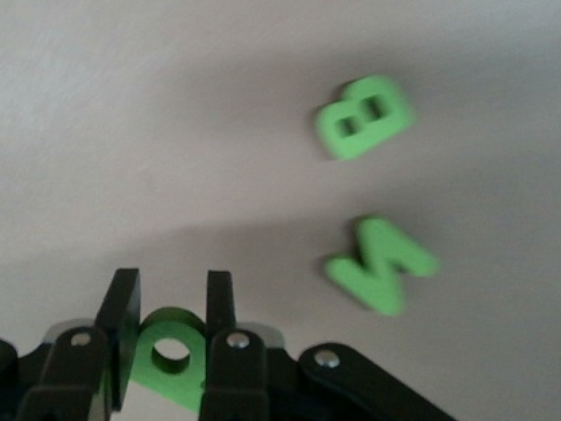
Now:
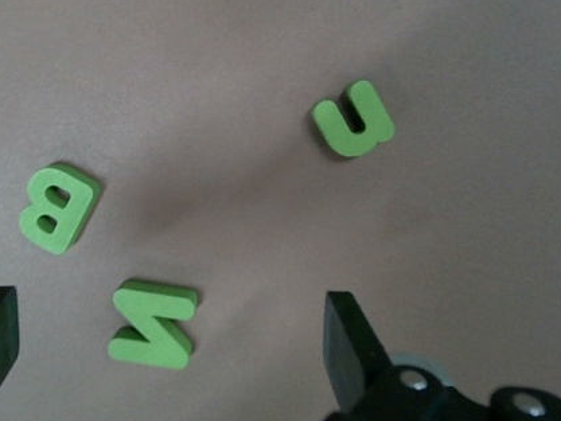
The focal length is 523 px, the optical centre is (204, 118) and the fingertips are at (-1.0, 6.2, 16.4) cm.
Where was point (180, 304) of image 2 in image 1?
[415, 259]
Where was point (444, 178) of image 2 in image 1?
out of view
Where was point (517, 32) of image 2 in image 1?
out of view
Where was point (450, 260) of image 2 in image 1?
out of view
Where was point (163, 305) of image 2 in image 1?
[401, 255]
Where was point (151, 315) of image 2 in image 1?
[387, 258]
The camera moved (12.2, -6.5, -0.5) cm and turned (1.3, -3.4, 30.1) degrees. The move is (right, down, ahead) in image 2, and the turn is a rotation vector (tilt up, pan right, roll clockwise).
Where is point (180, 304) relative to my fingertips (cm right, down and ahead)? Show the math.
Same point in image 1: (415, 259)
Lens distortion: small
Corrected for the turn = (415, 259) rotated by (-1.3, 3.4, -30.1) degrees = (499, 138)
Disparity in x = 499 - 180 = 319 px
Pixels from centre = 499 - 204 = 295 px
Depth = (focal length × move right - pixels from centre × move ahead) / disparity = (523 × 12.2 - 295 × (-0.5)) / 319 = (6380.6 - (-147.5)) / 319 = 6528.1 / 319 = 20.5 cm
Right of the camera = (x - centre x) × depth / focal length = (180 - 204) × 20.5 / 523 = -0.9 cm
Down from the camera = (y - centre y) × depth / focal length = (304 - 118) × 20.5 / 523 = 7.3 cm
Offset = (right, down, depth) - fingertips = (-0.9, 7.3, 20.5) - (-1.0, 6.2, 16.4) = (0.1, 1.1, 4.1) cm
Between the fingers? no
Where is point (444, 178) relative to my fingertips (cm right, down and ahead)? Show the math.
Same point in image 1: out of view, so can't triangulate
Estimated depth ≈ 19.7 cm
Right of the camera = (x - centre x) × depth / focal length = (444 - 204) × 19.7 / 523 = 9.0 cm
Down from the camera = (y - centre y) × depth / focal length = (178 - 118) × 19.7 / 523 = 2.3 cm
Offset = (right, down, depth) - fingertips = (9.0, 2.3, 19.7) - (-1.0, 6.2, 16.4) = (10.0, -3.9, 3.3) cm
Between the fingers? no
